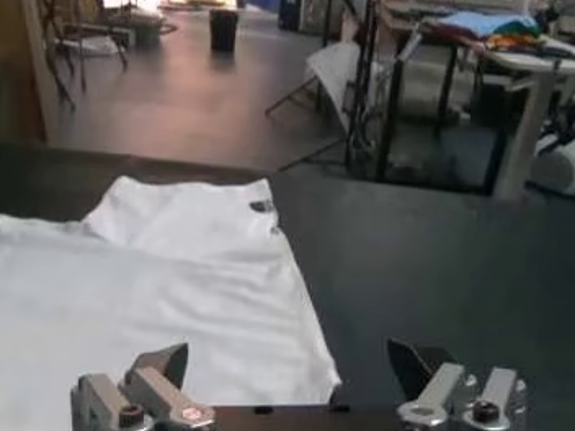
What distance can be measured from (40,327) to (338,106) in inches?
117.86

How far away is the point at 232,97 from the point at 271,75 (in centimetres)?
70.3

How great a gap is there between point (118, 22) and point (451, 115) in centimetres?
329.2

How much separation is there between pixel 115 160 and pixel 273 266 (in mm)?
292

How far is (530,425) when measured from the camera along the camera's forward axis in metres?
0.354

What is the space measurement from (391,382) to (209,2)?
6.392 metres

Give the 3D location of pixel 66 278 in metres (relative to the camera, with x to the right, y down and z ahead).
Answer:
(-0.187, 0.053, 0.444)

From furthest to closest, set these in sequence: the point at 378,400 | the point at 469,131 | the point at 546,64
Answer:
the point at 469,131 > the point at 546,64 > the point at 378,400

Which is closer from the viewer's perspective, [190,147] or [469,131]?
[190,147]

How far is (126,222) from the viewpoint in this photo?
1.748ft

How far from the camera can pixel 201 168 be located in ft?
2.175

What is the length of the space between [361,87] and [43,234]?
79.72 inches

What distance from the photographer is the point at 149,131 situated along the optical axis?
3090mm

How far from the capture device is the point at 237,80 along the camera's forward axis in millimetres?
4204

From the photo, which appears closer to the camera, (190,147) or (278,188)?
(278,188)

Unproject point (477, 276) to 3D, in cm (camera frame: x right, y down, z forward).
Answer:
(17.5, 5.7, 50.4)

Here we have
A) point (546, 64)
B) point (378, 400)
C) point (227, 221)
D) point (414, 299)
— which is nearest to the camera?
point (378, 400)

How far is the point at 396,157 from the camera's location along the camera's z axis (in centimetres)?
297.8

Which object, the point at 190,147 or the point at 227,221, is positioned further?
the point at 190,147

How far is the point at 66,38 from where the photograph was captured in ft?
14.946

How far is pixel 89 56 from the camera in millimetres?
4490

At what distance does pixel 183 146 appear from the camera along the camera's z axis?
2.930m

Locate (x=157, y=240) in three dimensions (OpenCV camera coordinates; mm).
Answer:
(-125, 24, 508)
